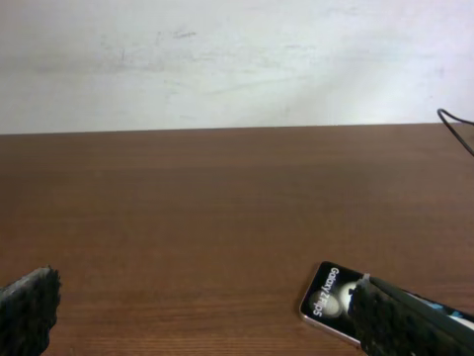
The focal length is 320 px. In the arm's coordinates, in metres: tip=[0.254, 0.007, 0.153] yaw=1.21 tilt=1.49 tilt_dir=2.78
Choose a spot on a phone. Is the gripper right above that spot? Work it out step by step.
Phone: pixel (324, 308)
Where the gripper would land: below the picture
Error right in the picture ≈ 0.089 m
Error up in the picture ≈ 0.110 m
Picture right, in the arm's axes = (cos(yaw), sin(yaw)) = (cos(1.21), sin(1.21)) = (0.353, 0.936)
Picture up, in the arm's axes = (-sin(yaw), cos(yaw)) = (-0.936, 0.353)
Move = error right × picture right + error up × picture up = 0.089 × (0.353, 0.936) + 0.110 × (-0.936, 0.353) = (-0.072, 0.122) m
New position = tip + move = (0.254, 0.007) + (-0.072, 0.122) = (0.182, 0.129) m
Length of the move = √((-0.072)² + 0.122²) = 0.142 m
Lined up (within 0.02 m)? 0.142 ≥ 0.02, so no
